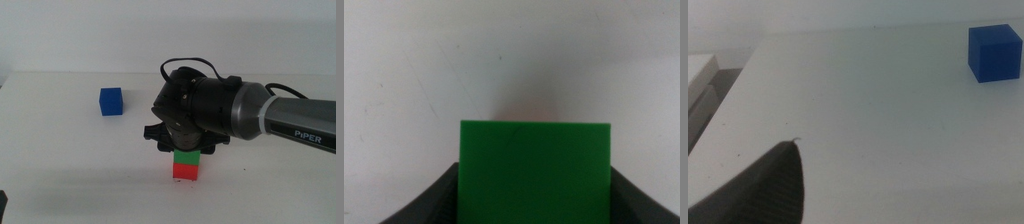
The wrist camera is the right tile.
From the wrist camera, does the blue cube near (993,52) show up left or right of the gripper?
Right
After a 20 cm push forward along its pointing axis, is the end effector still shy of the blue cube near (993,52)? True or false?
True
